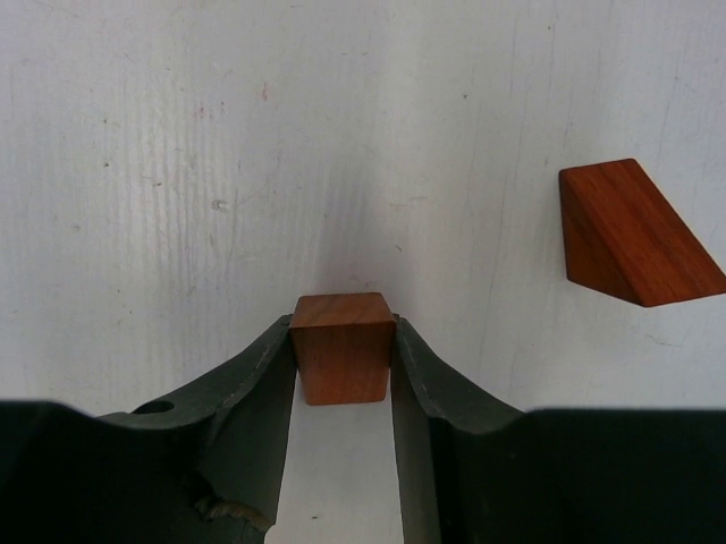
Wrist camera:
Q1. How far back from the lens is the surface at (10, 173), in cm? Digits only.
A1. 14.4

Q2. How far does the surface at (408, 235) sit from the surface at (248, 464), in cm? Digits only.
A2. 9.9

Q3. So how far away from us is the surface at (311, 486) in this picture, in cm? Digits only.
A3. 17.4

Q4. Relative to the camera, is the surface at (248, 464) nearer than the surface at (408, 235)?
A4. Yes.

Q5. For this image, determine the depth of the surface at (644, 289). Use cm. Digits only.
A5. 13.0

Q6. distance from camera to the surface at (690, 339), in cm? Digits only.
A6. 17.7

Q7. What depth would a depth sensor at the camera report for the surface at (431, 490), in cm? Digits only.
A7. 6.1

